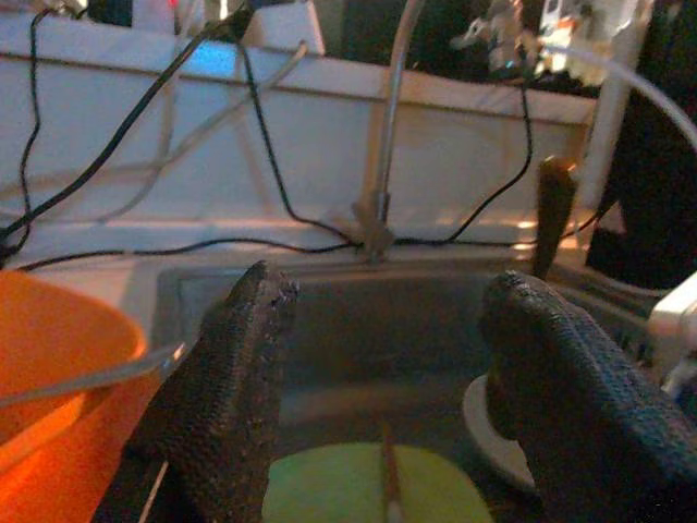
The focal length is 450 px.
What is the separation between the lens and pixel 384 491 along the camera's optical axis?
0.417 m

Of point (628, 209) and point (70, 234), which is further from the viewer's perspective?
point (628, 209)

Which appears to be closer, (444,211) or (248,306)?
(248,306)

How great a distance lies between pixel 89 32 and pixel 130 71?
0.146ft

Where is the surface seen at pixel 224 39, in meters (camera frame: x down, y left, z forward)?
(-0.237, 0.132, 0.456)

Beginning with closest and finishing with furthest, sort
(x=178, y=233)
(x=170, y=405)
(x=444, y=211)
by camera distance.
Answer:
(x=170, y=405) → (x=178, y=233) → (x=444, y=211)

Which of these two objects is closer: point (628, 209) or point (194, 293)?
point (194, 293)

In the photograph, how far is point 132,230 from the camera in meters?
0.496

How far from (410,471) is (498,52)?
0.389m

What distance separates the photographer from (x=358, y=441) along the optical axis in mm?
477

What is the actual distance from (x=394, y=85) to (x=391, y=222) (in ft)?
0.648

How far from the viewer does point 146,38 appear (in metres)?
0.426

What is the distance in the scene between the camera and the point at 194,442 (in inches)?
2.26

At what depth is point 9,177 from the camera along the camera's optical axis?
43.2 centimetres

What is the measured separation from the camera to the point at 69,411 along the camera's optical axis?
6.03 inches

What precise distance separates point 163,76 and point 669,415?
1.490 ft

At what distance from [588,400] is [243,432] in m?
0.051

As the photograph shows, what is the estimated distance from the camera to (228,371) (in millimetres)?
66

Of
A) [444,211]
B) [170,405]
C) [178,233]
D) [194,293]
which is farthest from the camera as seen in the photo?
[444,211]

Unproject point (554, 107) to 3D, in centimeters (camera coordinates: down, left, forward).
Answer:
(-22.9, -29.4, 63.0)

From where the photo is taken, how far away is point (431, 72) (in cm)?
54.1

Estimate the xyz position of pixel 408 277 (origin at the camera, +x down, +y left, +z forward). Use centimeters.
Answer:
(1.5, -7.2, 55.2)

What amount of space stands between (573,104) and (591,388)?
0.692 m
